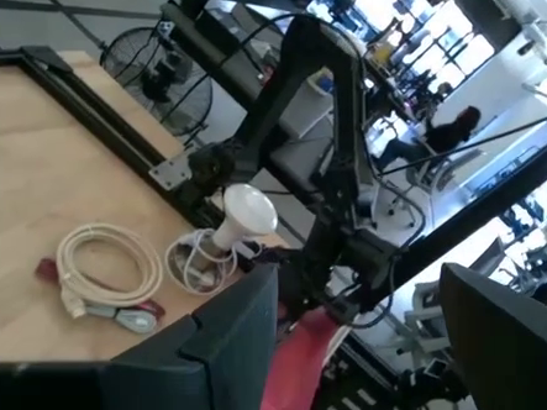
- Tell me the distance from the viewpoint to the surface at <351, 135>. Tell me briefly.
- Estimated at 57.0 centimeters.
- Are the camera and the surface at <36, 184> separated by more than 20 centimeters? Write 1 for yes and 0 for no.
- 1
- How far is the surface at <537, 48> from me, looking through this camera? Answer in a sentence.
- The surface at <537, 48> sits about 399.2 centimeters away.
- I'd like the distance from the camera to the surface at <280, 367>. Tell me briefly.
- 66.9 centimeters.
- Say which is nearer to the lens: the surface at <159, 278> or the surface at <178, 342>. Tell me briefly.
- The surface at <178, 342>.
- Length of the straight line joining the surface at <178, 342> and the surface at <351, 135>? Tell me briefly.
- Around 53.5 centimeters.
